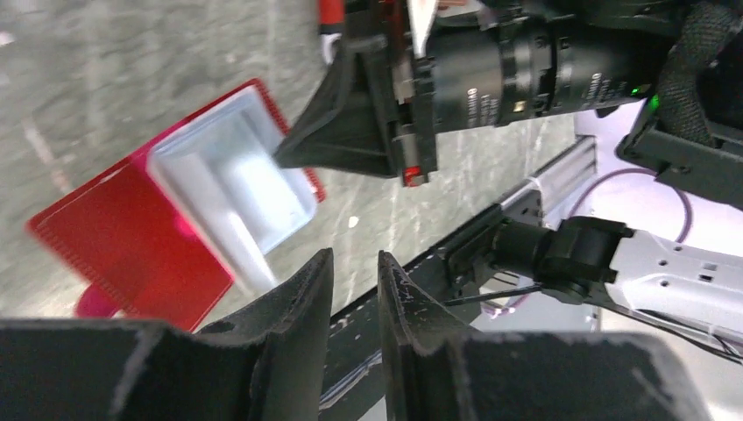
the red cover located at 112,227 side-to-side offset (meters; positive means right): -0.144
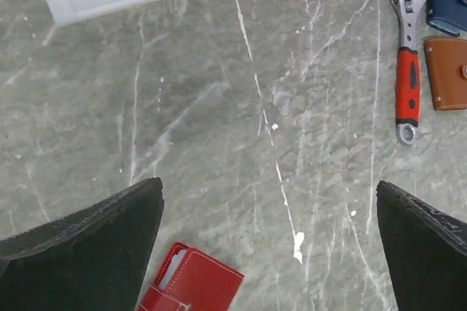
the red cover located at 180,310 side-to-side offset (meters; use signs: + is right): -0.079
